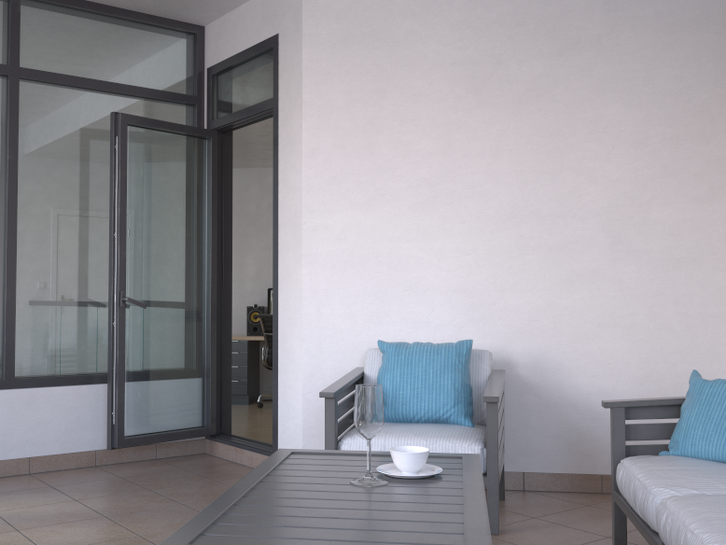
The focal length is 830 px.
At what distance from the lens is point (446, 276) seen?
4539 mm

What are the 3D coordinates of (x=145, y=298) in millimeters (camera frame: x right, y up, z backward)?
(-1344, -159, -5052)

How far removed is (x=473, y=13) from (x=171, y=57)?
210 cm

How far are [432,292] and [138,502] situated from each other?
1.88 meters

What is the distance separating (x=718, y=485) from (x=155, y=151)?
3.72m

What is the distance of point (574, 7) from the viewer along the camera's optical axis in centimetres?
452

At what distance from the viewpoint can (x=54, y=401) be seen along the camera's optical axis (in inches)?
192

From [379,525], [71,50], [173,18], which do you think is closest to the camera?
[379,525]

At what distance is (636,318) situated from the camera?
4.41 m

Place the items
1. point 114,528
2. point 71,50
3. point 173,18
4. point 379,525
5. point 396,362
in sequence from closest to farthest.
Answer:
point 379,525 < point 114,528 < point 396,362 < point 71,50 < point 173,18

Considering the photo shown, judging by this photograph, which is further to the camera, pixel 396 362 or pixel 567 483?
pixel 567 483

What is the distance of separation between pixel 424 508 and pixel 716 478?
4.02 feet

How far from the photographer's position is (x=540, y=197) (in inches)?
177

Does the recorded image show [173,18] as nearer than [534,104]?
No

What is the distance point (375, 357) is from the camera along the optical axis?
14.3ft

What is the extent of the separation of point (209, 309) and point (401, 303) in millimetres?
1467

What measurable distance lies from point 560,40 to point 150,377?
3.09 meters

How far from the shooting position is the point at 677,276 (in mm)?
4400

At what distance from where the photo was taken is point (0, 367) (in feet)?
15.6

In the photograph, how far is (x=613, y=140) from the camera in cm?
446

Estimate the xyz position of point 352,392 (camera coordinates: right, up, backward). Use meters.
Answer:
(-0.06, -0.66, -4.57)

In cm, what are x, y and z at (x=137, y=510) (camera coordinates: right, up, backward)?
(-108, -115, -395)

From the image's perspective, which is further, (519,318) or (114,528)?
(519,318)
